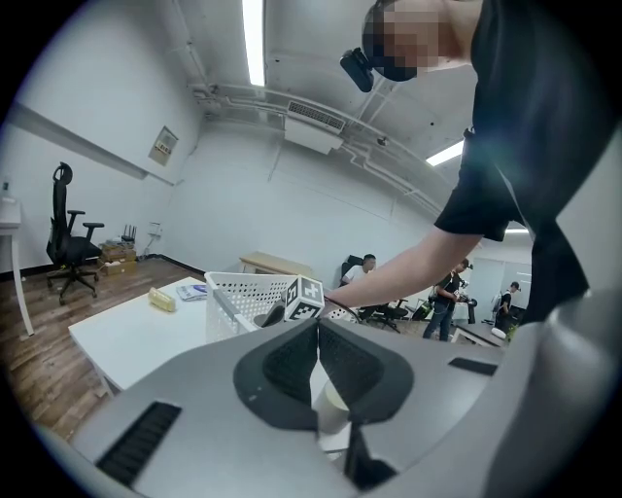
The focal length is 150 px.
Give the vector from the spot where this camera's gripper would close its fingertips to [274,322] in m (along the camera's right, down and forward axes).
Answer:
(-0.108, 0.136, 0.233)

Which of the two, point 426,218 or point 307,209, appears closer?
point 307,209

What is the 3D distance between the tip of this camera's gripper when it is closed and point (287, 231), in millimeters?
2595

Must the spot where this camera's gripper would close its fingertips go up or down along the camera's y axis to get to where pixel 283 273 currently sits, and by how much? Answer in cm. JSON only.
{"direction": "down", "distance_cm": 24.6}

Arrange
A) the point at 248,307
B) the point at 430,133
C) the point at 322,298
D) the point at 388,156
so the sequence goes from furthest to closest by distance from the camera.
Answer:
the point at 388,156
the point at 430,133
the point at 248,307
the point at 322,298

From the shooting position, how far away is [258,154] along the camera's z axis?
7.977 feet

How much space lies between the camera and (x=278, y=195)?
256.3 cm

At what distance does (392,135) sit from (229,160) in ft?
10.441

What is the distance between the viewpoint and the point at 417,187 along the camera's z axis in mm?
2781

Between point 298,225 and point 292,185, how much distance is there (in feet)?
2.512

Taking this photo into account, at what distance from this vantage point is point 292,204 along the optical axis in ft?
8.591

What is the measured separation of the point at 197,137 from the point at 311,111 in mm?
2383

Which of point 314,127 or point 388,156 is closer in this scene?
point 314,127

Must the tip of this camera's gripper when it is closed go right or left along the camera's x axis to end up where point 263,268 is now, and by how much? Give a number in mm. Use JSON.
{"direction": "left", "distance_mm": 584}

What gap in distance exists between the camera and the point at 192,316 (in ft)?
1.247

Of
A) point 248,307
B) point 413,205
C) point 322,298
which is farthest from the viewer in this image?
point 413,205

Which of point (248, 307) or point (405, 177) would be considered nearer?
point (248, 307)

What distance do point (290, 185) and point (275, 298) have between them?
2.521 m

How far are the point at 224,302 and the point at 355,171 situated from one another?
127.83 inches

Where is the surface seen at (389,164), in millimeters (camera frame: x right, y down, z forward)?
(1575, -1740, 2625)

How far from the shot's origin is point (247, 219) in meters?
2.489

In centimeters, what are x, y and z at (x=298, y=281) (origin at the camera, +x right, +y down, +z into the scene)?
(-3.2, 7.3, 31.1)

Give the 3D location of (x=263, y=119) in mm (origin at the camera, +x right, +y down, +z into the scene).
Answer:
(-972, -2513, 2225)

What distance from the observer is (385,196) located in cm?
294.6

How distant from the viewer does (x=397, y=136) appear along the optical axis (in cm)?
222.2

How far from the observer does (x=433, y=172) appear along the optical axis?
2498 mm

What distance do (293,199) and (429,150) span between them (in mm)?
2939
